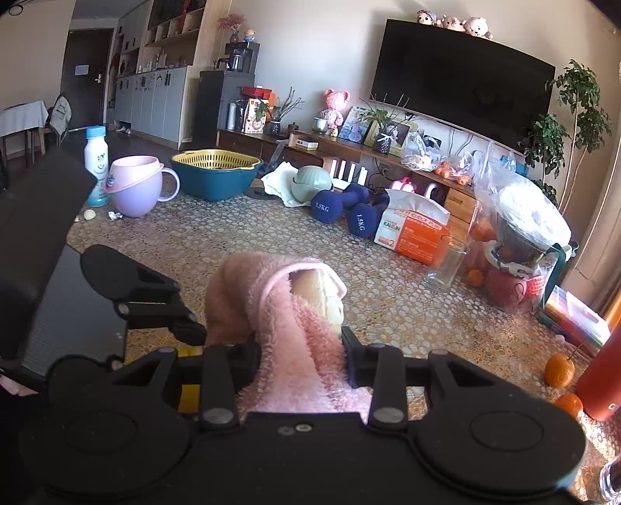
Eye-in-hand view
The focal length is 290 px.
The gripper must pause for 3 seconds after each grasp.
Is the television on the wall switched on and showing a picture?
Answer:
No, its screen is dark.
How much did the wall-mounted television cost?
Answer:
The photo can't tell us what the television cost.
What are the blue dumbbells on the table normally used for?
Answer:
Strength exercise.
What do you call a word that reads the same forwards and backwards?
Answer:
A palindrome.
How much extra depth does the spot at pixel <468, 68> have over the spot at pixel <137, 332>? Roughly is fine.
Answer:
About 40 inches
How much larger is the depth of the teal basket at <215, 175> than that of the point at <136, 185>? Roughly is fine.
Answer:
About 4 inches
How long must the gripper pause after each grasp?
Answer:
It must pause for 3 seconds after each grasp.
Compare the depth of the point at <516, 249> and the spot at pixel <256, 257>; which is closer to the camera?
Answer:
The spot at pixel <256, 257>
